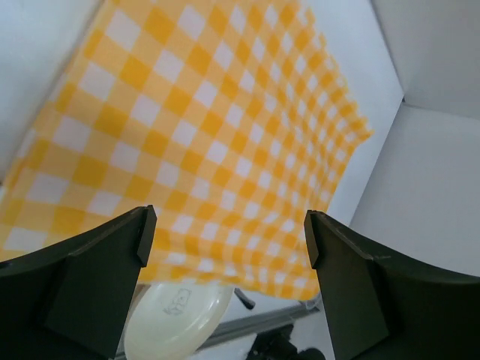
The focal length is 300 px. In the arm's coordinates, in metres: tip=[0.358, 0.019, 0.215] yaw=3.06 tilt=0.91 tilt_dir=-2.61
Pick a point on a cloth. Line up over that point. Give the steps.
Cloth: pixel (208, 112)
Where the gripper would land: (85, 142)
Offset right in the image ≈ 0.153 m
Offset up in the image ≈ 0.007 m
Image right, in the arm's axes = (cos(yaw), sin(yaw)) = (cos(3.06), sin(3.06)) = (-0.997, 0.082)
Image up, in the arm's axes = (-sin(yaw), cos(yaw)) = (-0.082, -0.997)
Move = offset right × image right + offset up × image up = 0.153 × (-0.997, 0.082) + 0.007 × (-0.082, -0.997) = (-0.153, 0.006) m
New position = tip + move = (0.358, 0.019) + (-0.153, 0.006) = (0.205, 0.025) m
Length of the move = √((-0.153)² + 0.006²) = 0.153 m
Lined up before the move (within 0.02 m)? 0.153 ≥ 0.02, so no
